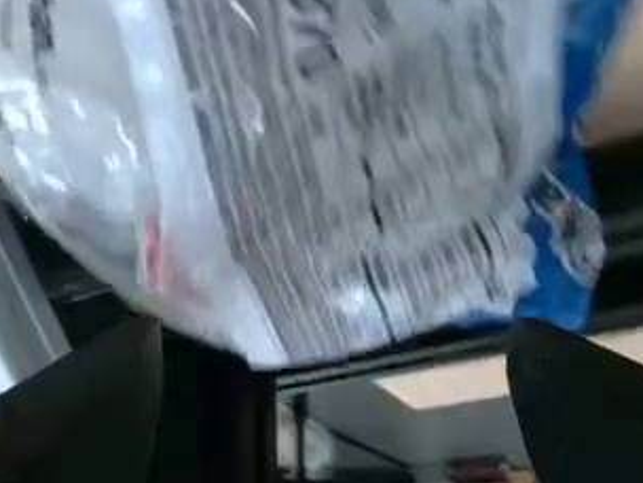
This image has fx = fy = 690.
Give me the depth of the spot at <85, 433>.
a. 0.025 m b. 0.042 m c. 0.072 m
c
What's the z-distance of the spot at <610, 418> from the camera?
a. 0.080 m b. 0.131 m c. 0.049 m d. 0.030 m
a
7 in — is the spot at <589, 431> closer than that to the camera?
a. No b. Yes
b
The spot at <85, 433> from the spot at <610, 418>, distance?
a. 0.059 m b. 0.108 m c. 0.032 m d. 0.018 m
a
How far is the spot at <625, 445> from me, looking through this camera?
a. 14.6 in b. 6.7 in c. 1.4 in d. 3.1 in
d
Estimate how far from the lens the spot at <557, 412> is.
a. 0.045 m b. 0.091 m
b
